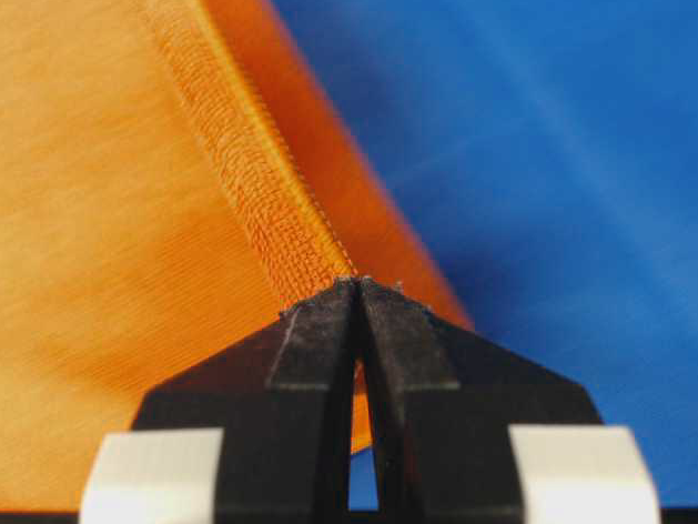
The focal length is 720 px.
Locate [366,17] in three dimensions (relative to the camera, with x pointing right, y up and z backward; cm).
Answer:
(0.7, 10.0, -29.5)

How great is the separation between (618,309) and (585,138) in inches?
2.57

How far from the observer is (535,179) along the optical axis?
0.262 meters

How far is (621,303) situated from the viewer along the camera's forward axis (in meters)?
0.243

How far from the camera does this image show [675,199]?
0.253m

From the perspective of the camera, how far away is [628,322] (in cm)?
24.0

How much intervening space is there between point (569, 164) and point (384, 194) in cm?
6.8

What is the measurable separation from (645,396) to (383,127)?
13.3cm

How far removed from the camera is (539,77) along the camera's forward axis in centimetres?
27.6

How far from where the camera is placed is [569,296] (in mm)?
246

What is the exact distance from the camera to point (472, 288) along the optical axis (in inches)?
9.88

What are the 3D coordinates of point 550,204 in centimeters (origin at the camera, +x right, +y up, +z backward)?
(7.2, 2.0, -25.8)

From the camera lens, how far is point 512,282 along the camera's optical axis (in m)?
0.250

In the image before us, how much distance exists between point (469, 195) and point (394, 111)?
0.046 m

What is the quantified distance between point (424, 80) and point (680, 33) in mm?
98

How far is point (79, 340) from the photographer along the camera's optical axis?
24.5 cm

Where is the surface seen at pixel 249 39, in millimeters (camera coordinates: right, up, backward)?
(-41, 90, -294)

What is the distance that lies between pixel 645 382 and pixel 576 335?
0.084 ft
